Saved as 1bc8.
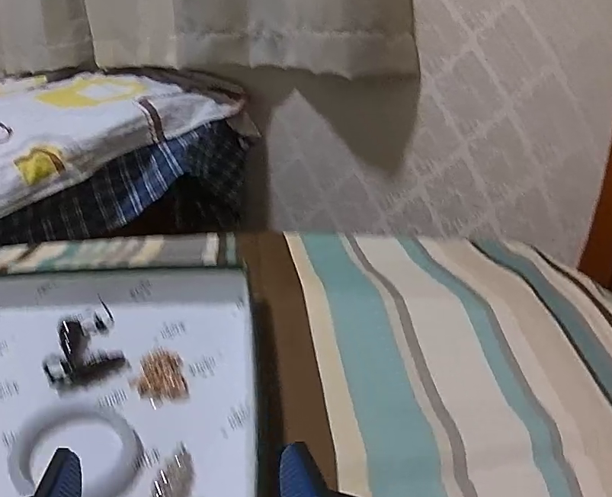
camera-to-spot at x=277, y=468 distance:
213 millimeters
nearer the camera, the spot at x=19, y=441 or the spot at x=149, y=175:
the spot at x=19, y=441
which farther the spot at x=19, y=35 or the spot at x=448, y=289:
the spot at x=19, y=35
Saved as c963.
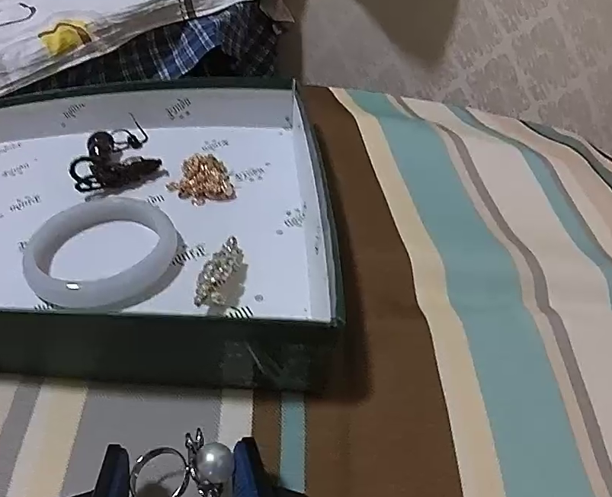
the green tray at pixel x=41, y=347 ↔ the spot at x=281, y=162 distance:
180 millimeters
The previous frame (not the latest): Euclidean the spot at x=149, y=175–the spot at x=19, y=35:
874 millimeters
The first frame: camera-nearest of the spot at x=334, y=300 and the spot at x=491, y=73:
the spot at x=334, y=300
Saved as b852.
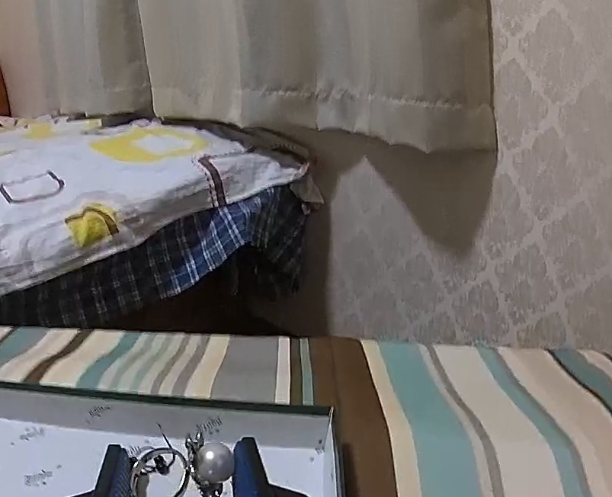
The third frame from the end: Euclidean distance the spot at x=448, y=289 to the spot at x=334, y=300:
105 millimeters
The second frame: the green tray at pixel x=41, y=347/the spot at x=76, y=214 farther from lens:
the spot at x=76, y=214
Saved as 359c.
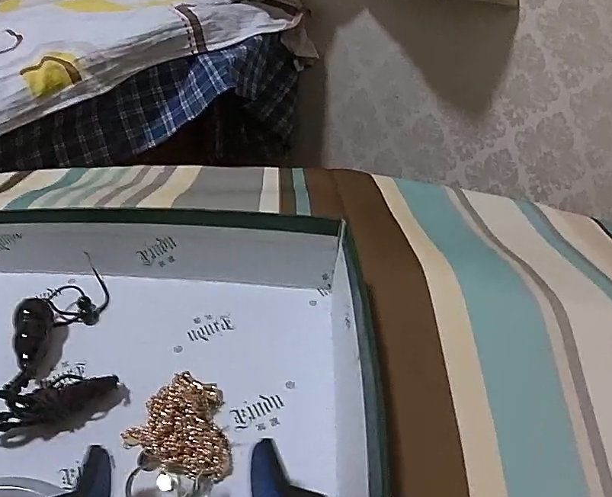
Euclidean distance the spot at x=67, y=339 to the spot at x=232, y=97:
650 millimeters
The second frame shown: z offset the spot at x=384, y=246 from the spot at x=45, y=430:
92 millimeters
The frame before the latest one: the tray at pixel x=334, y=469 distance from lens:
235 millimeters
